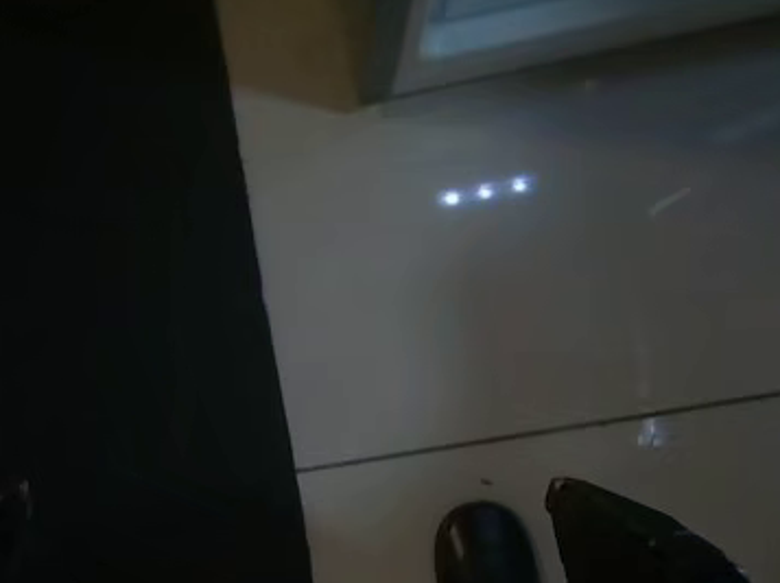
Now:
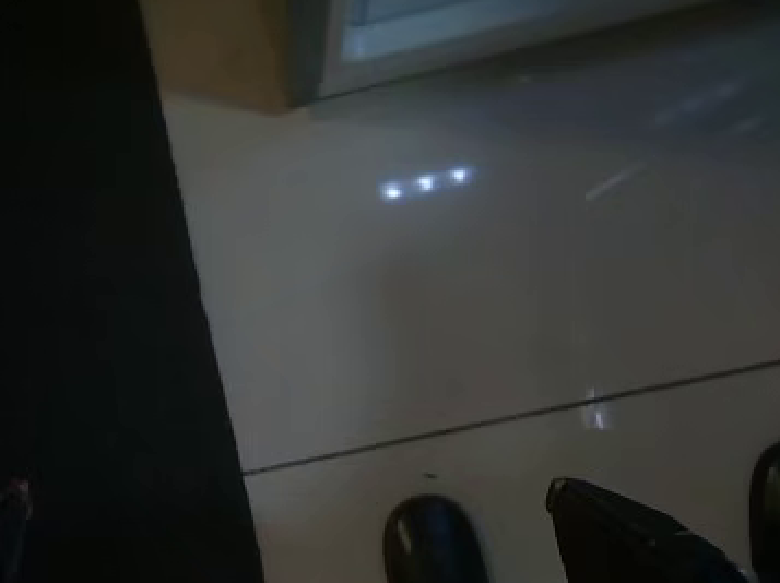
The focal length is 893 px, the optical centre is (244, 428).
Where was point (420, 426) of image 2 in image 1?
[478, 432]
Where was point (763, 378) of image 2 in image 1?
out of view
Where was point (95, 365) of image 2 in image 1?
[153, 356]
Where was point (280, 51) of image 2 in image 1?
[353, 50]
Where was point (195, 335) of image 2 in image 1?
[254, 330]
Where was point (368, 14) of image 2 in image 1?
[448, 10]
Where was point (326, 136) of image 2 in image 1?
[395, 136]
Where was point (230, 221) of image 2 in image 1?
[295, 218]
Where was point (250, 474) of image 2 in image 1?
[303, 472]
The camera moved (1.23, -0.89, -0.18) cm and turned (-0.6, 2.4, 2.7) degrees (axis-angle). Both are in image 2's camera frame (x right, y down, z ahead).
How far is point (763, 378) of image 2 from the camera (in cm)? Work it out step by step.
Match in image 1: out of view, so can't triangulate
Estimated depth ≈ 59.0 cm
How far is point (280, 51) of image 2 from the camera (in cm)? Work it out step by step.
Match in image 1: (353, 50)
Lens distortion: small
Without the rotation = (353, 50) rotated by (0.6, -2.4, -2.7) degrees = (298, 37)
Shift in x = 298 - 280 = 18 px
Pixels from centre = 298 - 244 = 54 px
Depth = (focal length * move right - pixels from centre * move ahead) / shift = (893 * 1.23 - 54 * (-0.18)) / 18 = (1098.39 - (-9.72)) / 18 = 1108.11 / 18 = 61.6 cm
